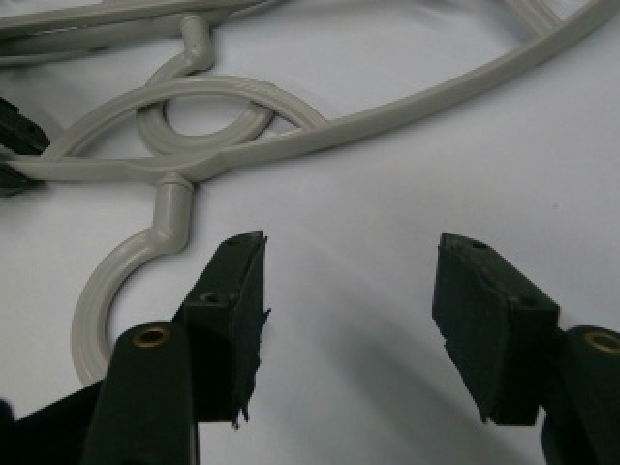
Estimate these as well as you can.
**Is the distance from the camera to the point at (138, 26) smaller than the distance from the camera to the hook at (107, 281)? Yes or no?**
No

